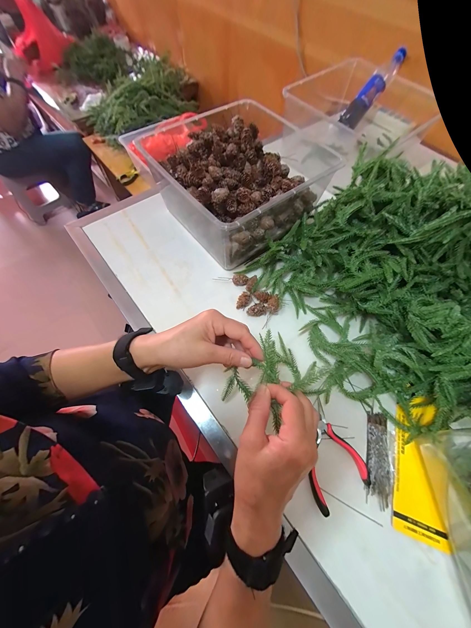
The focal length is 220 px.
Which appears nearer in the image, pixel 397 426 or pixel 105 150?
pixel 397 426

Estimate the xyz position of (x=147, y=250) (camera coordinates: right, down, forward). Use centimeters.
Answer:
(-19.1, -13.9, 47.5)

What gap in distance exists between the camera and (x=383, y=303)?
36.4 centimetres

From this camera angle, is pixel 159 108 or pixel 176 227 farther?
pixel 159 108

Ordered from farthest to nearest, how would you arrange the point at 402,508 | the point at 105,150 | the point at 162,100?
the point at 105,150 > the point at 162,100 > the point at 402,508

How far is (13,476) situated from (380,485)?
0.42 m

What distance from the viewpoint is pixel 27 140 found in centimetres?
113.5

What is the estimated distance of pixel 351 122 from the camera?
0.69 meters

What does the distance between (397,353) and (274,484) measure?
0.28 metres

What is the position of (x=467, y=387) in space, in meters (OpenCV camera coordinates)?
(0.351, 0.112, 0.330)

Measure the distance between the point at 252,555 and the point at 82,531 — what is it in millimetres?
241

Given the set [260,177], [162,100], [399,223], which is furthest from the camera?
[162,100]

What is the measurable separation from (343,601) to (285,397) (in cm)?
26.8

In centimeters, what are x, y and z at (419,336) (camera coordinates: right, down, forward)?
(28.2, 3.5, 33.5)

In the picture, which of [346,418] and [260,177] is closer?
[346,418]

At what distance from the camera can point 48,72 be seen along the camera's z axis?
4.082ft

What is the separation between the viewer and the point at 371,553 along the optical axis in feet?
0.93

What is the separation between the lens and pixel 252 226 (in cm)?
42.5

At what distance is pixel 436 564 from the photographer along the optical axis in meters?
0.28

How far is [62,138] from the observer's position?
3.737ft

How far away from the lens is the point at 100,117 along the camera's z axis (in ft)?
3.48

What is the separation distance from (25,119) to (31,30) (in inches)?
19.87

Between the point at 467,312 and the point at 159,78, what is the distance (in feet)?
5.14
